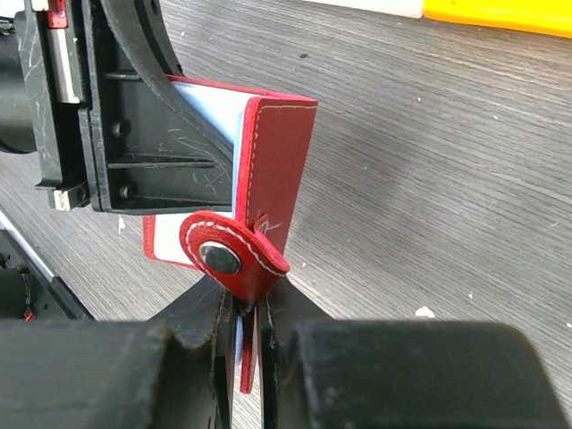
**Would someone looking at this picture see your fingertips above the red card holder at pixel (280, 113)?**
No.

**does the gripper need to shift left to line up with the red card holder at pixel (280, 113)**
no

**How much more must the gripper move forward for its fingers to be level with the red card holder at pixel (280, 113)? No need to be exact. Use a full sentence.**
The axial distance from the jaws to the red card holder at pixel (280, 113) is 2 cm.

